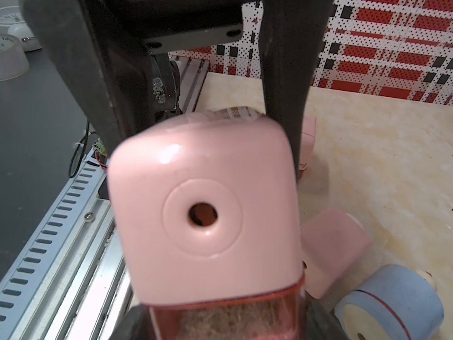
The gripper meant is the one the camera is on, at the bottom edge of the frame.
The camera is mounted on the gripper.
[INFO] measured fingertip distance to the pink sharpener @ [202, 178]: 5 centimeters
